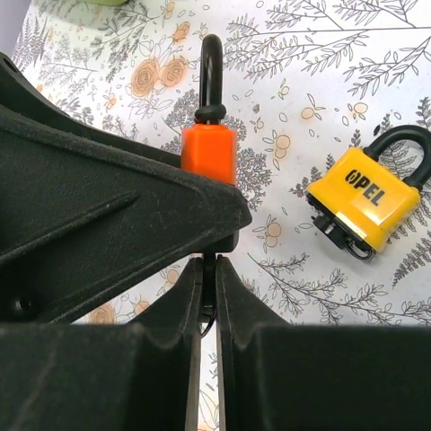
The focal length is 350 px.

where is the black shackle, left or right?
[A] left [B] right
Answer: [B]
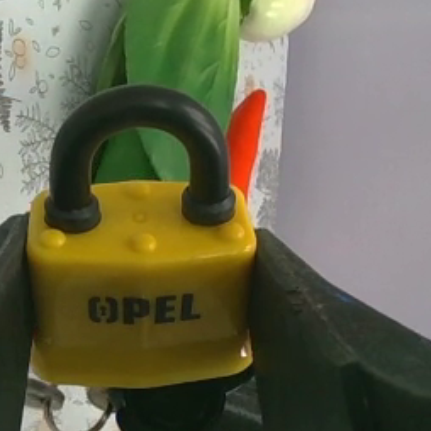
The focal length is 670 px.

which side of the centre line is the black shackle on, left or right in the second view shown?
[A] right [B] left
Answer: [B]
